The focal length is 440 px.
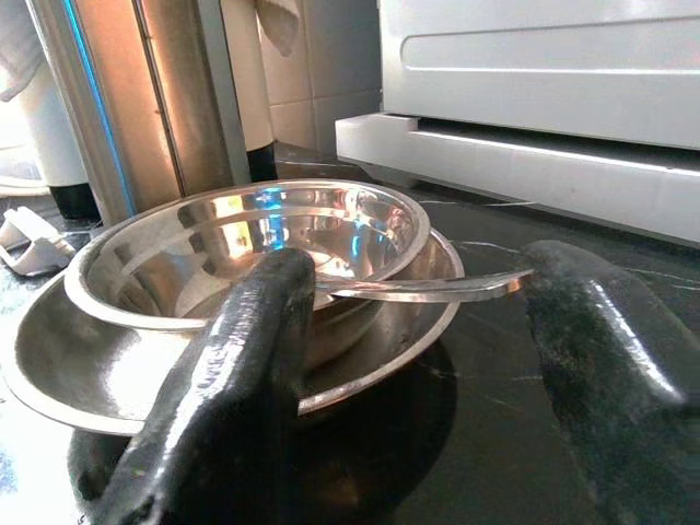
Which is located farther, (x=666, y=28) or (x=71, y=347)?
(x=666, y=28)

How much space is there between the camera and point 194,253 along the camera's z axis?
21.2 centimetres

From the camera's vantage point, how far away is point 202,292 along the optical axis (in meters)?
0.206

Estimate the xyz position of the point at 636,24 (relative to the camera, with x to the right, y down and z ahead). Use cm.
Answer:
(18.5, -14.7, 27.0)

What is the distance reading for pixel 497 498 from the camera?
0.428 ft

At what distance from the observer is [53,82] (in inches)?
12.01

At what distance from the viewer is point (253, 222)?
0.733 ft

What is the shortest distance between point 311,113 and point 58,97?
0.324m

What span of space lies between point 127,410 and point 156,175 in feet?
0.586

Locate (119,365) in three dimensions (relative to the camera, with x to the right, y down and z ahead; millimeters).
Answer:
(-89, 44, 168)

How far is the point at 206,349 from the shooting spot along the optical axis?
0.062 metres

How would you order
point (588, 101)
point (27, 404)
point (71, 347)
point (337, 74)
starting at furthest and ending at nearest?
point (337, 74) > point (588, 101) > point (71, 347) > point (27, 404)

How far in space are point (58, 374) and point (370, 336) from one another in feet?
0.378

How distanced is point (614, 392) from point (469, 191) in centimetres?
34.8

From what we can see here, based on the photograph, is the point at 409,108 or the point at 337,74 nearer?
the point at 409,108

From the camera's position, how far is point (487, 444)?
14.8cm

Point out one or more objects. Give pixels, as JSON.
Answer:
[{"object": "spoon", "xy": [438, 287]}]

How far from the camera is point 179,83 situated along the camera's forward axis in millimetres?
270
